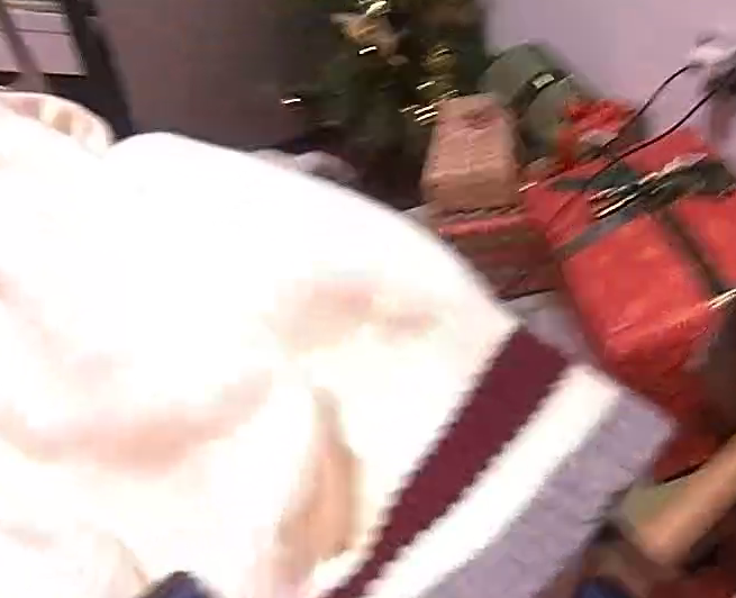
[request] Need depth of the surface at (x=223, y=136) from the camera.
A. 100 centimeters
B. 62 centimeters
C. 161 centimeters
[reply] C.
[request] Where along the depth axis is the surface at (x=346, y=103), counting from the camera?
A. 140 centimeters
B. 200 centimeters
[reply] A.
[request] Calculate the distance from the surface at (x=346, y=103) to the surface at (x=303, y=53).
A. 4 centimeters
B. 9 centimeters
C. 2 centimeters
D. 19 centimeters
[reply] D.
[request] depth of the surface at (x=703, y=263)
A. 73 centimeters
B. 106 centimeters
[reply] A.
